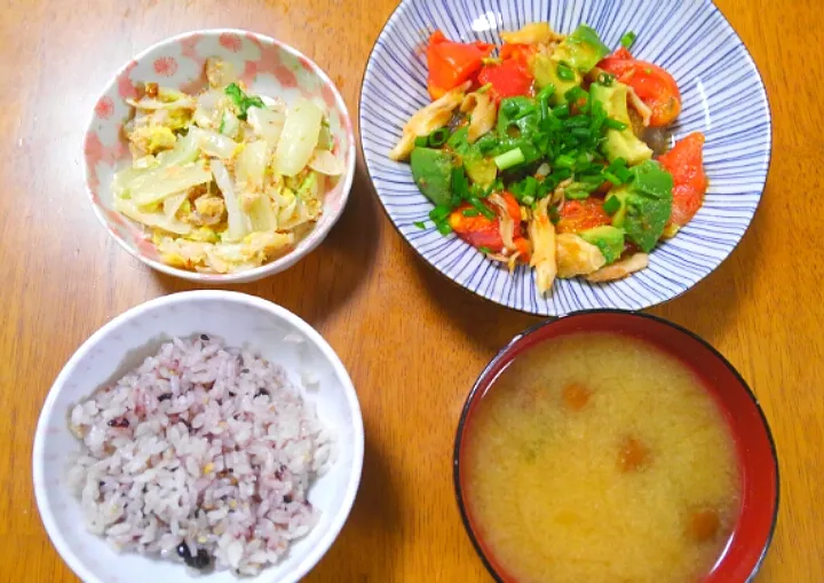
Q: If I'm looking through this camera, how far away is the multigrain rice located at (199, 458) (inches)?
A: Approx. 15.4 in.
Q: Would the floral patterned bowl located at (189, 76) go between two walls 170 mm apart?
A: Yes.
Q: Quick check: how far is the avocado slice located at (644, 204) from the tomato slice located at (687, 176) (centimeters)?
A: Approx. 2.5 cm.
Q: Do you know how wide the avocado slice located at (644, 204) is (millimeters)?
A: Approx. 25 mm.
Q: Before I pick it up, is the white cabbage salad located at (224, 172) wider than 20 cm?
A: No.
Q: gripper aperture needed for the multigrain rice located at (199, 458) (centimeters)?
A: Approx. 8.7 cm.
